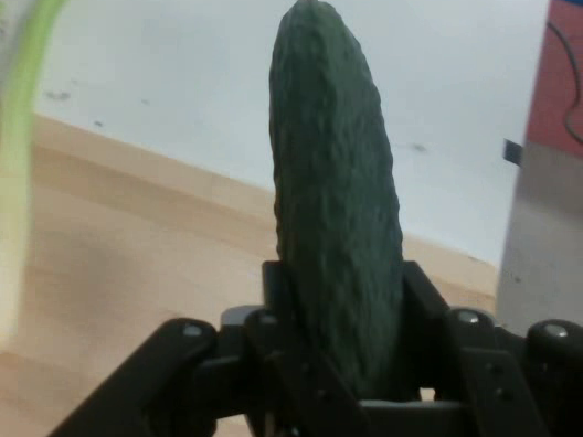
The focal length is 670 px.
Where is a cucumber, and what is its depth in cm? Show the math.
Pixel: (336, 205)
Endpoints: (275, 202), (395, 194)
Size in the image = √((395 − 275)² + (202 − 194)²) = 120 px
True size ≈ 3.0 cm
Depth = focal length × true size ÷ size in the image = 670 × 3.0 ÷ 120 = 16.8 cm
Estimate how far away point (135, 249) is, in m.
0.39
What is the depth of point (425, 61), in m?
0.49
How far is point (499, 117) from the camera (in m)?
0.48
